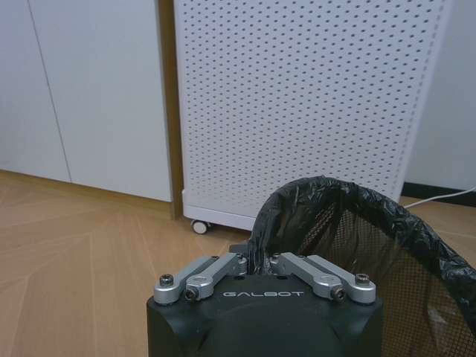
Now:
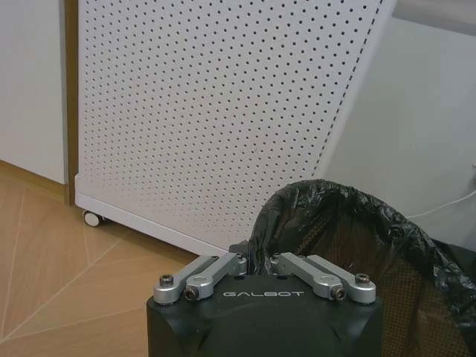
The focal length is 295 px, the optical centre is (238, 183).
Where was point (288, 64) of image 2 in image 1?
[367, 54]
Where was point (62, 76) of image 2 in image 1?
[163, 110]
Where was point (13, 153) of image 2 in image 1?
[125, 184]
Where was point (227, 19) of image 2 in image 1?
[307, 30]
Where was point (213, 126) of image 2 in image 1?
[305, 122]
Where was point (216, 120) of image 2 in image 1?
[306, 116]
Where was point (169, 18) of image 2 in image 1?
[256, 41]
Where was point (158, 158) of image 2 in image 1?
[257, 160]
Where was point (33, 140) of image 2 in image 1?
[141, 169]
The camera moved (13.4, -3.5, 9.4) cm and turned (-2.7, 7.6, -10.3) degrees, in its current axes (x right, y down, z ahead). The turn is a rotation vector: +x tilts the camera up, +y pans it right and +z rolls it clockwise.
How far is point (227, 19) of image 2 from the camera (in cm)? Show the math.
Match in image 1: (307, 30)
Lens distortion: small
Without the rotation = (307, 30) rotated by (2.7, -7.6, 10.3) degrees = (295, 28)
Shift in x = 295 - 227 = 68 px
Pixels from centre = 295 - 238 = 57 px
Depth = (focal length * move right - pixels from centre * move ahead) / shift = (295 * 13.4 - 57 * 9.4) / 68 = (3953 - 535.8) / 68 = 3417.2 / 68 = 50.3 cm
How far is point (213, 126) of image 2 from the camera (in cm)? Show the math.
Match in image 1: (305, 122)
Lens distortion: small
Without the rotation = (305, 122) rotated by (2.7, -7.6, 10.3) degrees = (276, 118)
Shift in x = 276 - 213 = 63 px
Pixels from centre = 276 - 238 = 38 px
Depth = (focal length * move right - pixels from centre * move ahead) / shift = (295 * 13.4 - 38 * 9.4) / 63 = (3953 - 357.2) / 63 = 3595.8 / 63 = 57.1 cm
